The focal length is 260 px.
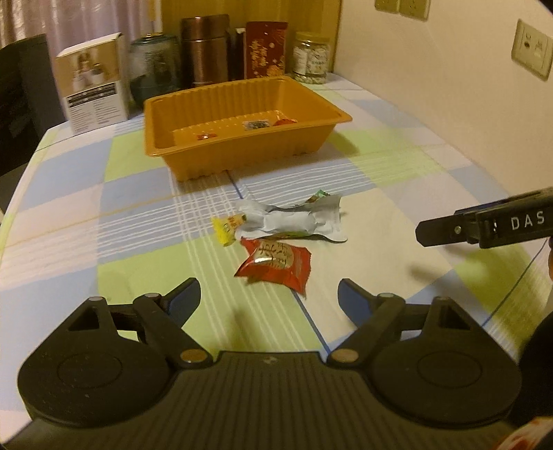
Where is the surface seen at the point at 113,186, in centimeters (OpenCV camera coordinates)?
(-21.3, -4.4, 30.3)

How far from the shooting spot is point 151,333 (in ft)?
0.230

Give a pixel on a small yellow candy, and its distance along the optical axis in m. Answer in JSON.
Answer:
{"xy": [230, 225], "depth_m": 0.252}

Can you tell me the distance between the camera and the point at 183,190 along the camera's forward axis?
0.304 m

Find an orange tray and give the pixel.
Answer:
[173, 145]

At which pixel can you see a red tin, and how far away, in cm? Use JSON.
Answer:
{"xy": [266, 48], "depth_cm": 50.1}

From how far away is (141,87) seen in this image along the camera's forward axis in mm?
436

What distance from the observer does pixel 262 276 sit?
214mm

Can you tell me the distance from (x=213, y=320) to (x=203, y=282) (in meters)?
0.038

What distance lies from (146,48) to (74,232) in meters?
0.376

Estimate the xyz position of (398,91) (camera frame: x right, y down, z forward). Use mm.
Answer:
(317, -313, 525)

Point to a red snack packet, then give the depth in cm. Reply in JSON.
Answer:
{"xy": [275, 265], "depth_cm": 20.7}

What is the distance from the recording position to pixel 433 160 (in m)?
0.383

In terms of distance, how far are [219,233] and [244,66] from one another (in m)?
0.447

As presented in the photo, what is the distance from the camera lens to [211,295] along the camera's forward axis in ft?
0.692

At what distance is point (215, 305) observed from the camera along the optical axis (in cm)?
20.5

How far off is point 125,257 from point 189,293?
155 millimetres

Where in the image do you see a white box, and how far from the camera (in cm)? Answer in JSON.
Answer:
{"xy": [93, 83], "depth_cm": 35.8}

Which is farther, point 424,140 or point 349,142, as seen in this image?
point 424,140

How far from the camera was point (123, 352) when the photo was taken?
55 millimetres

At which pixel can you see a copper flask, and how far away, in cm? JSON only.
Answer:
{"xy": [206, 48], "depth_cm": 44.5}
